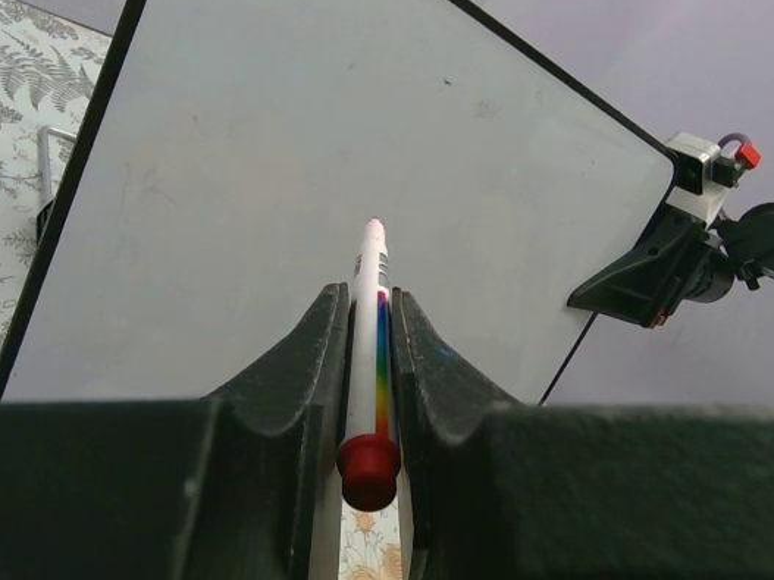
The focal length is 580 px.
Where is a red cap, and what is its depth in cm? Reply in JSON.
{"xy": [369, 458], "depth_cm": 8.7}
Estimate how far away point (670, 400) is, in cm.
76.4
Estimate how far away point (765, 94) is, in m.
0.730
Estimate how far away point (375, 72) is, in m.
0.280
